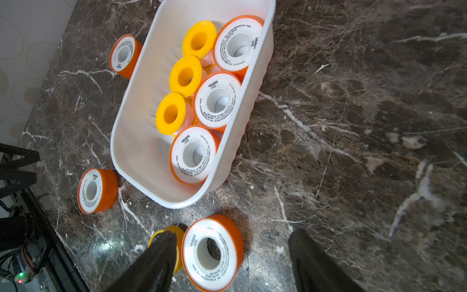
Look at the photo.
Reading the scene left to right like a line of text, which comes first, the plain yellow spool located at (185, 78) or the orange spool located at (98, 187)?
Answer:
the orange spool
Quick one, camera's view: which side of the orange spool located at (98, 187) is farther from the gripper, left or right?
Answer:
left
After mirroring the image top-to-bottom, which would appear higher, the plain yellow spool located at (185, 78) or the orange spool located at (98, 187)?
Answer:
the orange spool
